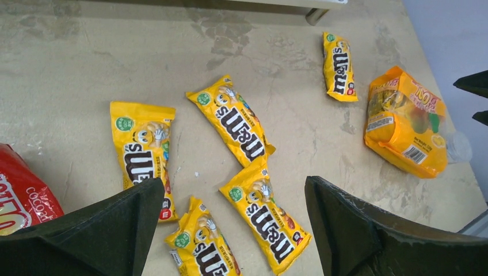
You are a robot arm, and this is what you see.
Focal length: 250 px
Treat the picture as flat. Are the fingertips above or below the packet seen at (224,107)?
Below.
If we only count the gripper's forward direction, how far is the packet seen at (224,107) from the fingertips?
150 millimeters.
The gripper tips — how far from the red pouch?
154 millimeters.
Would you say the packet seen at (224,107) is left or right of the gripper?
Left.
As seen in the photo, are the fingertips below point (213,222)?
No.
